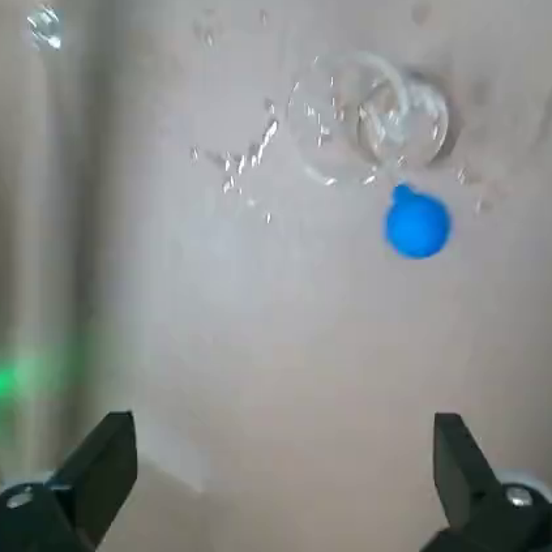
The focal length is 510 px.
Before I pick it up, is the blue bulb near (418, 222) wider than 8 cm? Return a boolean.
false
How far into the scene is the blue bulb near (418, 222), counting from the camera? No need to be exact.
25 cm
